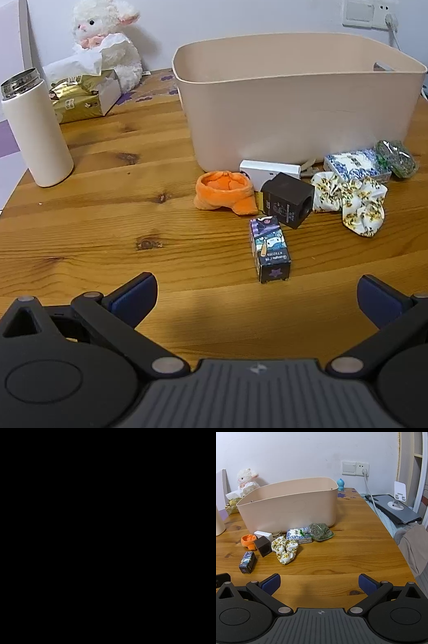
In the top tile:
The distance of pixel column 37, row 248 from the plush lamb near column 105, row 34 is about 0.459 m.
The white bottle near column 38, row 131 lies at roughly 0.324 m from the camera.
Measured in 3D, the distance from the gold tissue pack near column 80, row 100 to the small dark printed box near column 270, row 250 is 0.458 m.
